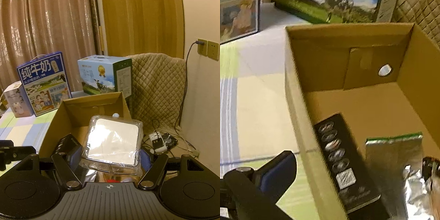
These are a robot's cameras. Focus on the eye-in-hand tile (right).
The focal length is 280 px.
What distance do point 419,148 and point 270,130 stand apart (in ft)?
0.687

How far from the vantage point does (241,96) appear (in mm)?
436

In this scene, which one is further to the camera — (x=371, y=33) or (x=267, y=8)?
(x=267, y=8)

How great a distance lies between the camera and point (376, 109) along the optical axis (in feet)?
1.479

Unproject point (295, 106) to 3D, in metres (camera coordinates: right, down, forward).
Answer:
(-0.041, -0.004, 0.331)

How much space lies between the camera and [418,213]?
10.69 inches

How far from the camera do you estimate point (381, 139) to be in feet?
1.261

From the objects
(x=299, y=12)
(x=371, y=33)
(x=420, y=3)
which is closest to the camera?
(x=371, y=33)

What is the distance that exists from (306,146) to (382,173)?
0.330ft

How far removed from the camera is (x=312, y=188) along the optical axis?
0.328 meters

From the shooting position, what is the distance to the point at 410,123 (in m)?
0.437

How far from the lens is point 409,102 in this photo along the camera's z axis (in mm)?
468

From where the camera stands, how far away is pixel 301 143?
33.1 cm

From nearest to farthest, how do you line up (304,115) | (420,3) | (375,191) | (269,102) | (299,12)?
(375,191) < (304,115) < (269,102) < (299,12) < (420,3)

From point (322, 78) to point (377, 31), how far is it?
0.115 meters

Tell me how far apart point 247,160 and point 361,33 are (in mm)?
243

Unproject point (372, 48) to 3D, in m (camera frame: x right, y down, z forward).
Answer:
(0.065, -0.096, 0.422)

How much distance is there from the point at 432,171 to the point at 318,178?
0.135 meters

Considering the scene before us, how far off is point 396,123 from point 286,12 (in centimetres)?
38.8

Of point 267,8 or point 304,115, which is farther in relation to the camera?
point 267,8

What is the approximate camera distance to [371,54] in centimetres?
43.0

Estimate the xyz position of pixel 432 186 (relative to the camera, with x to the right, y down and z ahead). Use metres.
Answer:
(0.110, 0.087, 0.283)
